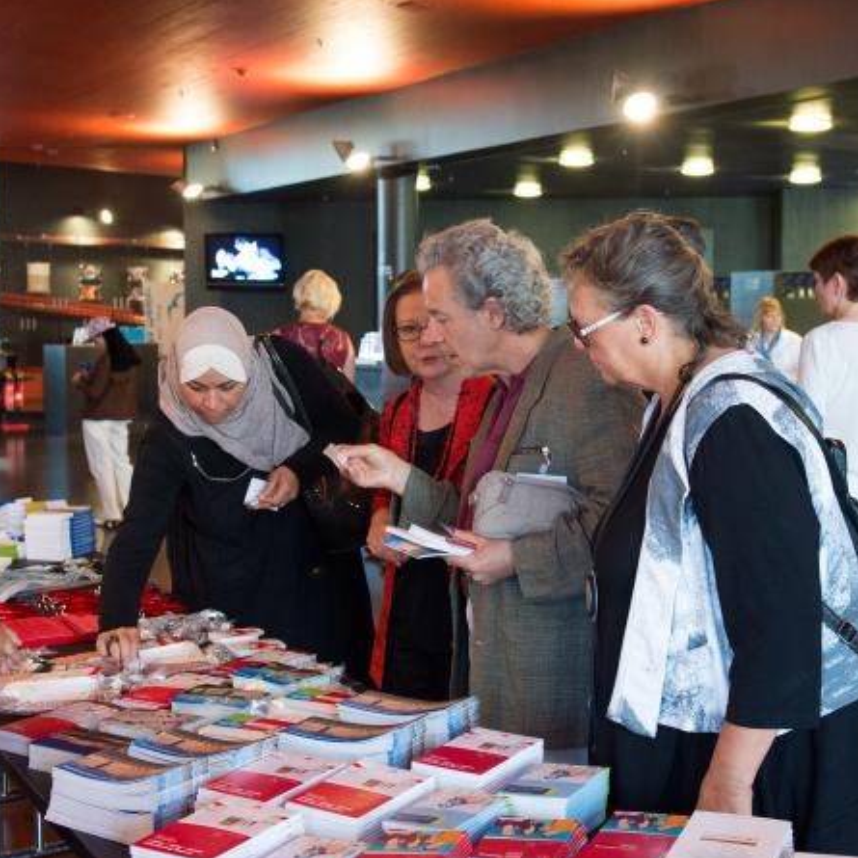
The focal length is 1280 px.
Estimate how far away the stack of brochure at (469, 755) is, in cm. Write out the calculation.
Opposite edges: (411, 769), (543, 745)
Real size: about 19.5 cm
Size in pixels = sqrt((543 - 411)^2 + (769 - 745)^2) = 134 px
Distance from the camera = focal length * real size / size in pixels = 1280 * 19.5 / 134 = 186.3 cm
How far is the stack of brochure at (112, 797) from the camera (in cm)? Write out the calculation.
Opposite edges: (50, 774), (190, 804)
Real size: about 20.0 cm
Size in pixels = sqrt((190 - 50)^2 + (804 - 774)^2) = 143 px
Distance from the camera = focal length * real size / size in pixels = 1280 * 20.0 / 143 = 179.0 cm
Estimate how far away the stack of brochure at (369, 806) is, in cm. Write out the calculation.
Opposite edges: (305, 831), (416, 772)
Real size: about 16.5 cm
Size in pixels = sqrt((416 - 305)^2 + (831 - 772)^2) = 126 px
Distance from the camera = focal length * real size / size in pixels = 1280 * 16.5 / 126 = 167.6 cm
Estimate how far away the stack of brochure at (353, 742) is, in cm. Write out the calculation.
Opposite edges: (277, 737), (412, 745)
Real size: about 20.3 cm
Size in pixels = sqrt((412 - 277)^2 + (745 - 737)^2) = 135 px
Distance from the camera = focal length * real size / size in pixels = 1280 * 20.3 / 135 = 192.5 cm
